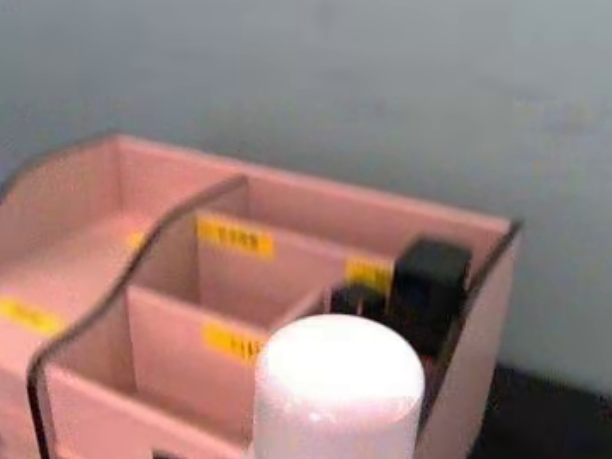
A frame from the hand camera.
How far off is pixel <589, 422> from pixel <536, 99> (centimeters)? around 20 centimeters
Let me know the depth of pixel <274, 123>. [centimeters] around 50 centimeters
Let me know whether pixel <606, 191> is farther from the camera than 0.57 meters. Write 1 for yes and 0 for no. 0
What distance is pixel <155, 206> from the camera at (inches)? around 18 inches
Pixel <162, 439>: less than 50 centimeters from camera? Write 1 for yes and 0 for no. 1
